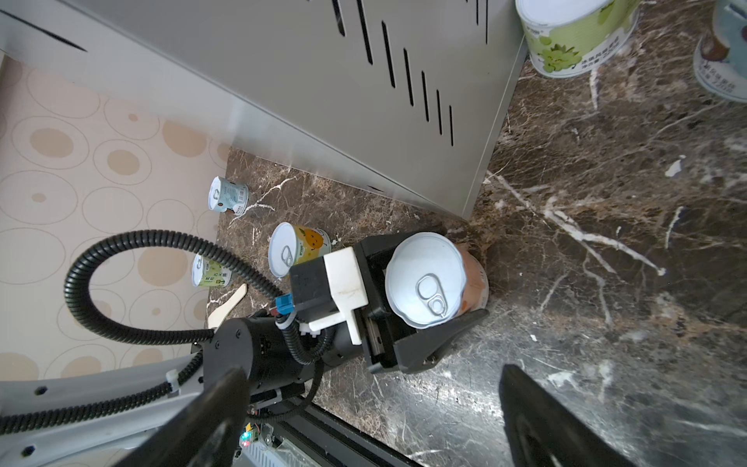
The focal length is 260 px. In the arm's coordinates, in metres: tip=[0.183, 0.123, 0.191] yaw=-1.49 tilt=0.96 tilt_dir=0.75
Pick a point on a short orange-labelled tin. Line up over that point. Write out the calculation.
Short orange-labelled tin: pixel (421, 271)
Spot straight below the gripper: (509, 330)
Error right in the image ≈ -0.046 m
Error up in the image ≈ 0.046 m
Image right, in the arm's axes = (cos(yaw), sin(yaw)) = (cos(-1.49), sin(-1.49)) = (0.081, -0.997)
Image up, in the arm's axes = (-sin(yaw), cos(yaw)) = (0.997, 0.081)
Move = error right × image right + error up × image up = -0.046 × (0.081, -0.997) + 0.046 × (0.997, 0.081) = (0.042, 0.050) m
Goal = tip + move = (0.183, 0.123) + (0.042, 0.050) = (0.225, 0.173) m
Distance to move = √(0.042² + 0.050²) = 0.065 m
Lined up to begin with (within 0.02 m)? 0.065 ≥ 0.02, so no
